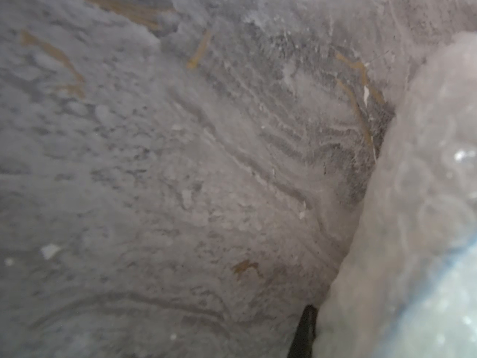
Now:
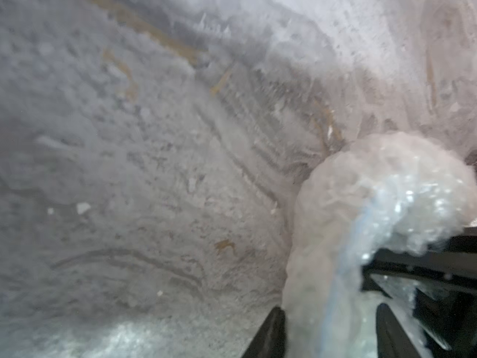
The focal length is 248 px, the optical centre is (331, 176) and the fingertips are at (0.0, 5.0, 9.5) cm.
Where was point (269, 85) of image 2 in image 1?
[269, 42]
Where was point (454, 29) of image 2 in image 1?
out of view
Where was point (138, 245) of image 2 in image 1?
[132, 285]
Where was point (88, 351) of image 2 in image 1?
out of view
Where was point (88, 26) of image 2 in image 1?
out of view
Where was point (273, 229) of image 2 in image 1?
[305, 237]
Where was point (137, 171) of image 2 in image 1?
[109, 192]
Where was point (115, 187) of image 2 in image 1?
[85, 218]
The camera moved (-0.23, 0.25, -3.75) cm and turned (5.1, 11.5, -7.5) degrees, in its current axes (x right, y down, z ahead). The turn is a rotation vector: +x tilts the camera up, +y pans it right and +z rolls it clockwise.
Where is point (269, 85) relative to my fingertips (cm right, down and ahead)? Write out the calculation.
Match in image 1: (269, 42)
Lens distortion: small
Without the rotation = (269, 42) rotated by (-5.1, -11.5, 7.5) degrees = (235, 52)
Parallax in x = 235 − 269 = -34 px
Pixels from centre = 235 − 331 = -96 px
Depth = (focal length × move right − pixels from centre × move ahead) / parallax = (248 × (-0.23) − (-96) × (-3.75)) / (-34) = (-57.04 − 360) / (-34) = -417.04 / (-34) = 12.3 cm
Right of the camera ≈ -3.1 cm
Down from the camera ≈ -4.2 cm
Offset = (right, down, depth) − fingertips = (-3.1, -4.2, 12.3) − (0.0, 5.0, 9.5) = (-3.1, -9.2, 2.8) cm
Between the fingers? no
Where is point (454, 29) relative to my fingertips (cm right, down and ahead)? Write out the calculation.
Match in image 1: out of view, so can't triangulate
Depth by eye ≈ 21.6 cm
Right of the camera ≈ 10.7 cm
Down from the camera ≈ -12.0 cm
Offset = (right, down, depth) − fingertips = (10.7, -12.0, 21.6) − (0.0, 5.0, 9.5) = (10.7, -17.0, 12.1) cm
Between the fingers? no
